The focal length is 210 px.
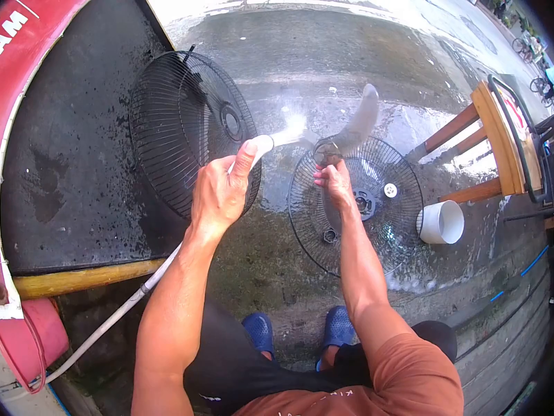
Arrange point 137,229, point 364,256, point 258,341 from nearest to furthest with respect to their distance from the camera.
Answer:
point 137,229
point 364,256
point 258,341

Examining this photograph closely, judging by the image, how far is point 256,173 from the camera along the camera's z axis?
712mm

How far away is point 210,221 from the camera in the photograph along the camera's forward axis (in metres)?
0.27

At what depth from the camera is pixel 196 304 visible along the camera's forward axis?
247 mm

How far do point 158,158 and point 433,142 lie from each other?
1.06 m

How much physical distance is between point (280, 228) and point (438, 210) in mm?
553

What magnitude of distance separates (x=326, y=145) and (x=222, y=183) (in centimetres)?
36.4

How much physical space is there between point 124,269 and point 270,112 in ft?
2.44

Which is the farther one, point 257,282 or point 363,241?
point 257,282

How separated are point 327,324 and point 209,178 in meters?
0.62

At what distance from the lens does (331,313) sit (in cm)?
65.1

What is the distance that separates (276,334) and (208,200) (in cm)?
59.9

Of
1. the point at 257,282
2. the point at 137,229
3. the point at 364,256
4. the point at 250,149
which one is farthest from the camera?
the point at 257,282

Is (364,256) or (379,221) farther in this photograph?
(379,221)

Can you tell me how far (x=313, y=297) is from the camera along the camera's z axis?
682mm

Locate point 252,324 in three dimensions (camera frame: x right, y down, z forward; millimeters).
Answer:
(-73, 378, 615)

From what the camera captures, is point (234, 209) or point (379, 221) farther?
point (379, 221)

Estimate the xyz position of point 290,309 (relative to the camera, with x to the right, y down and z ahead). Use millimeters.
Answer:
(50, 349, 675)

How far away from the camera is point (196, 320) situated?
24.5cm

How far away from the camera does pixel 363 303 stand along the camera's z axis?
363 mm

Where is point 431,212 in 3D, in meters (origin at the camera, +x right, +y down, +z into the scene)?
(0.535, 0.017, 0.591)

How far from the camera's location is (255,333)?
23.45 inches

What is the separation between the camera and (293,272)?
0.69m
